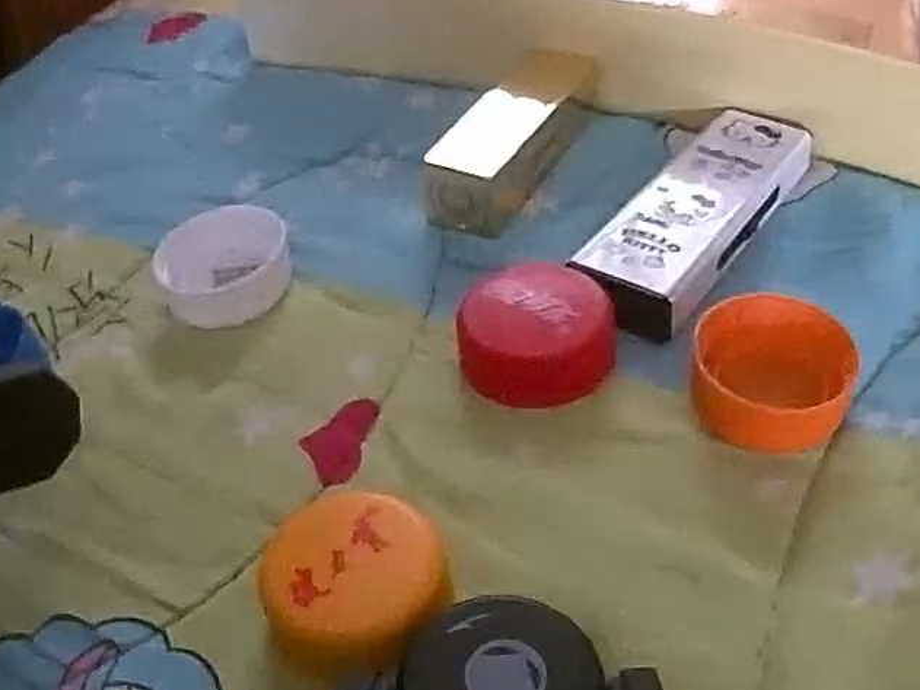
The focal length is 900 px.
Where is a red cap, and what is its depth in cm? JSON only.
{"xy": [535, 333], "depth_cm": 16.2}
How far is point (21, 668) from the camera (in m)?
0.138
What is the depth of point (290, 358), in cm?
17.9
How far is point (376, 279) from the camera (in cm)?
19.3
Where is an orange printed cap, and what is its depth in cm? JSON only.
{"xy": [353, 581], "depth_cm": 13.2}
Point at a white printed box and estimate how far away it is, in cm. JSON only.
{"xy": [696, 223], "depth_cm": 18.2}
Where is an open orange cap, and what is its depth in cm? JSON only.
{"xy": [776, 372], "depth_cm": 16.2}
